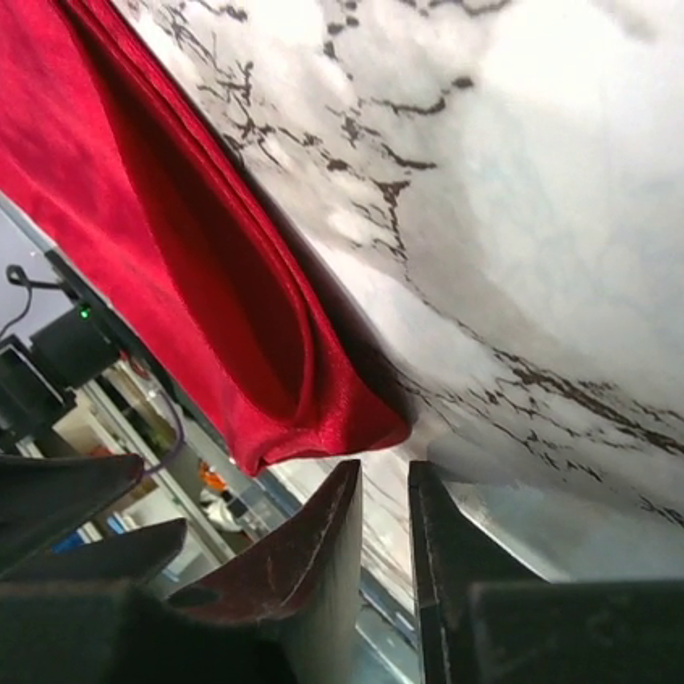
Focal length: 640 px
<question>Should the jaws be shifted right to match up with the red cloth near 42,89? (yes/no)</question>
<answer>no</answer>
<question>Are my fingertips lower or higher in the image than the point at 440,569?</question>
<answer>higher</answer>
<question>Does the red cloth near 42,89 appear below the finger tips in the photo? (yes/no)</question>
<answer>no</answer>
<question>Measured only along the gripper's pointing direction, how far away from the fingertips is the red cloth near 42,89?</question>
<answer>3 in</answer>
